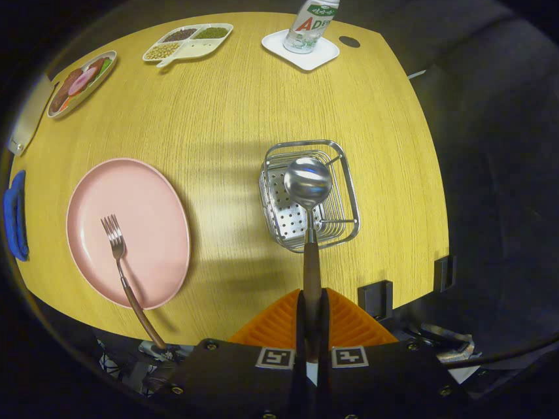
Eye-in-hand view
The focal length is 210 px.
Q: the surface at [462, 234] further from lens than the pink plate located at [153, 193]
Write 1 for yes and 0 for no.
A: 1
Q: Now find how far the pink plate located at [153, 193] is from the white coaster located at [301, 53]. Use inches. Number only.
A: 14.8
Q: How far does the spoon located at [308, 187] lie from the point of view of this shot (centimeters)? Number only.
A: 17.6
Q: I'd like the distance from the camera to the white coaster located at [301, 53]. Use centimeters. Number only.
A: 29.2
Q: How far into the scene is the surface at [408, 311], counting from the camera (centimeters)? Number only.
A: 103.1
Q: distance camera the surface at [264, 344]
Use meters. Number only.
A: 0.077
